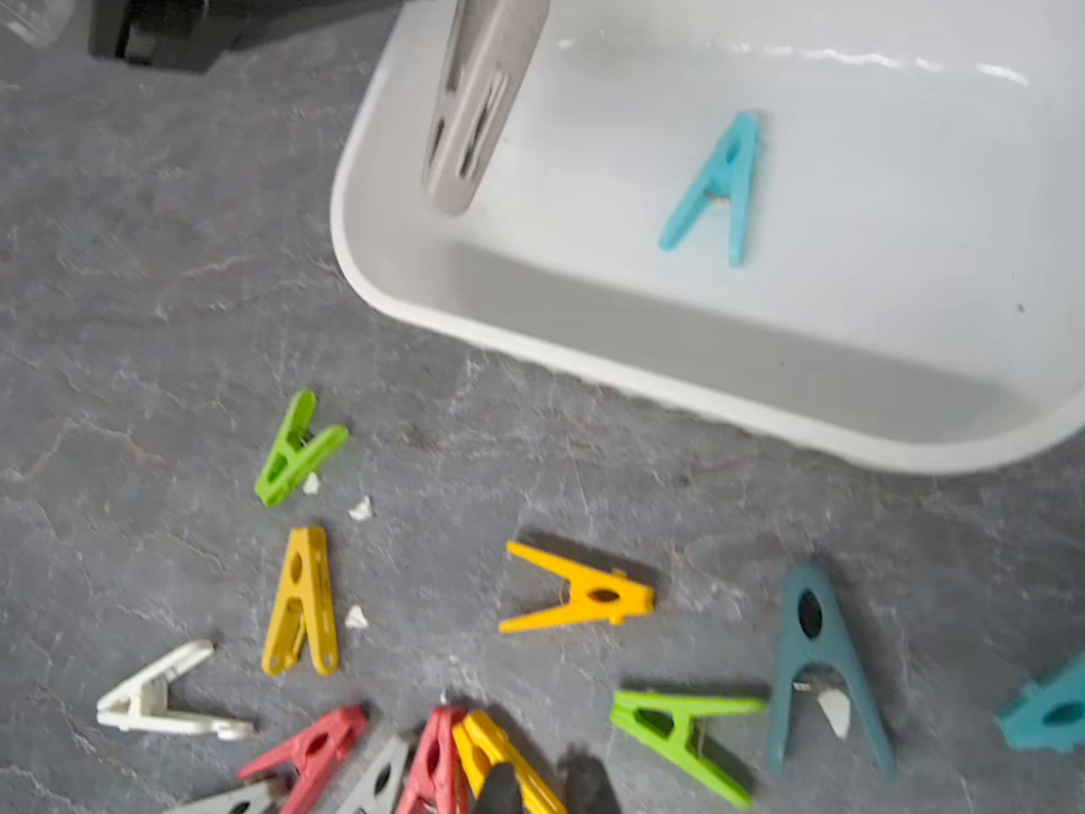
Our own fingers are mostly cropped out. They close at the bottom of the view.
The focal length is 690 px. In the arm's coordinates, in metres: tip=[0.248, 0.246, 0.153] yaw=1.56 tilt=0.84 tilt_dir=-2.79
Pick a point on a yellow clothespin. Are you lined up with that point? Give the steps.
Yellow clothespin: pixel (301, 612)
Spot straight below the gripper: (694, 718)
Offset right in the image ≈ -0.159 m
Offset up in the image ≈ 0.031 m
Image right, in the arm's axes = (cos(yaw), sin(yaw)) = (cos(1.56), sin(1.56)) = (0.011, 1.000)
Image up, in the arm's axes = (-sin(yaw), cos(yaw)) = (-1.000, 0.011)
Move = offset right · image right + offset up · image up = -0.159 · (0.011, 1.000) + 0.031 · (-1.000, 0.011) = (-0.033, -0.159) m
Goal = tip + move = (0.248, 0.246) + (-0.033, -0.159) = (0.215, 0.087) m
Length of the move = √((-0.033)² + (-0.159)²) = 0.162 m
Lined up (within 0.02 m)? 0.162 ≥ 0.02, so no
